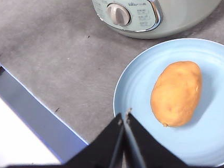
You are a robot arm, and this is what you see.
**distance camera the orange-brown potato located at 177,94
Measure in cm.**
29.0 cm

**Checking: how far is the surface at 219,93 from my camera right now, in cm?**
32.8 cm

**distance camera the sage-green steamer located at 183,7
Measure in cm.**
33.8 cm

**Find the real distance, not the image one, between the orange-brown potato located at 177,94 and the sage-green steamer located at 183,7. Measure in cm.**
13.7 cm

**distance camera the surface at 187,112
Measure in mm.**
295 mm

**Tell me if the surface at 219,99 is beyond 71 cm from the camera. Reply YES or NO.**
NO

